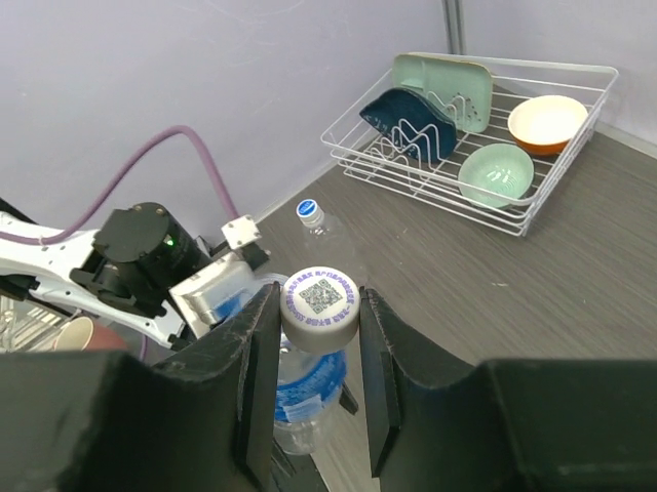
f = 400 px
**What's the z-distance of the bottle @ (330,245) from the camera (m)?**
0.572 meters

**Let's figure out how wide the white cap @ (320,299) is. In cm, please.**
2.2 centimeters

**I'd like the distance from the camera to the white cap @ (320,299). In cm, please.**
13.5 centimeters

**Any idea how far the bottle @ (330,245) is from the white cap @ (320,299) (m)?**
0.437 meters

